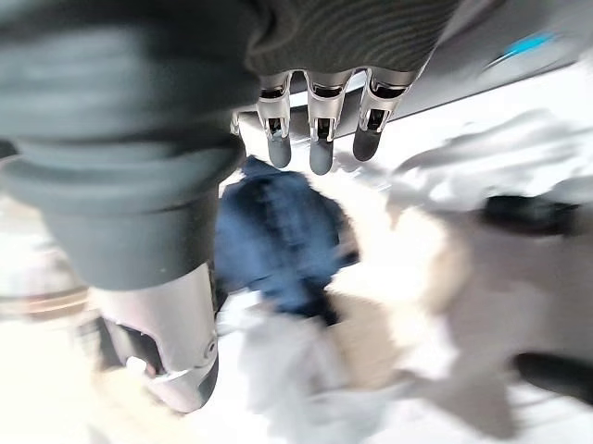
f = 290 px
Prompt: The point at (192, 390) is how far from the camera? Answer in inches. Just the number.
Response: 3.5

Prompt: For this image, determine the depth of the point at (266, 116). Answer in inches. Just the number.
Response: 6.2

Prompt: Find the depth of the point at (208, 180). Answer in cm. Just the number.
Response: 6.1

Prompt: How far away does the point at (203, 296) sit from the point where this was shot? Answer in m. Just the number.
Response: 0.079

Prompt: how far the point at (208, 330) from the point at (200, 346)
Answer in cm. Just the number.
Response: 0.5

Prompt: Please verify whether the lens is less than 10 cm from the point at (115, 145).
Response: Yes.

